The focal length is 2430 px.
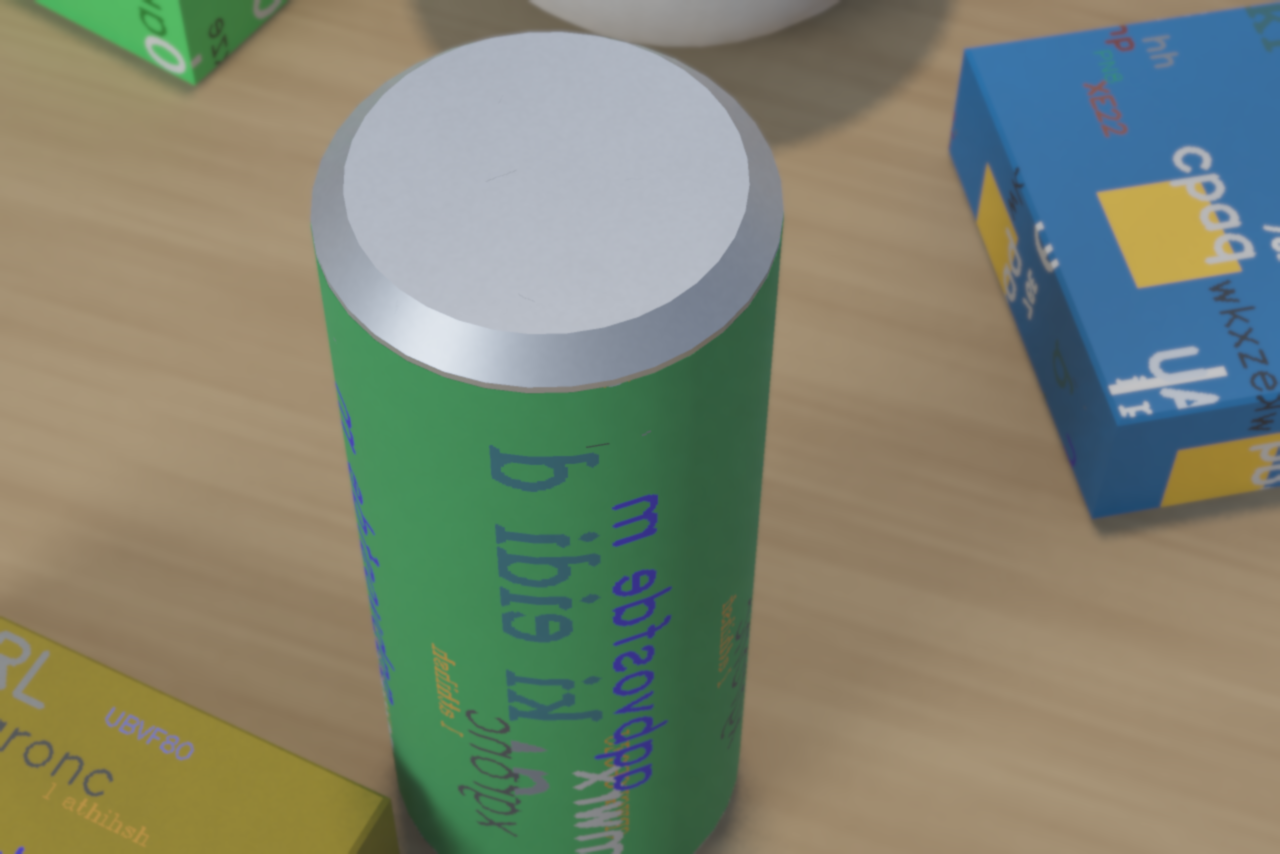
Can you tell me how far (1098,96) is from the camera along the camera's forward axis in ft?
1.391

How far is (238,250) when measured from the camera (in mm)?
438

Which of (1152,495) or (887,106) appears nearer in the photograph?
(1152,495)

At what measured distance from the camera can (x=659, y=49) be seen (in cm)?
46.9

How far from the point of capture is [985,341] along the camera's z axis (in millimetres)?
427

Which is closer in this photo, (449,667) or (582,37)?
(582,37)

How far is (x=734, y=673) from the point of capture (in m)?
0.333

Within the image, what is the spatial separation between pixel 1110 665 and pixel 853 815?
1.98 inches

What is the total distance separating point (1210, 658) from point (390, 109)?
180 millimetres

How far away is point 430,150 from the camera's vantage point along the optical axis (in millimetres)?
271

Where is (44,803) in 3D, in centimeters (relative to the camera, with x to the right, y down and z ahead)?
(-8.4, 5.3, 34.1)

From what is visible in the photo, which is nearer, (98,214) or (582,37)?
(582,37)

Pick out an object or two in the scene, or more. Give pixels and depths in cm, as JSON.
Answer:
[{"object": "can", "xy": [555, 432], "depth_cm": 26.3}]

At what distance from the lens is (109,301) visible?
16.96 inches

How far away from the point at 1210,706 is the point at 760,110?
0.145 meters

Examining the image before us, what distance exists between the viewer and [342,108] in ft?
1.506

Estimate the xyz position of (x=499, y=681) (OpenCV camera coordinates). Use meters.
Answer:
(-0.018, 0.032, 0.308)

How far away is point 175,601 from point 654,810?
97 mm
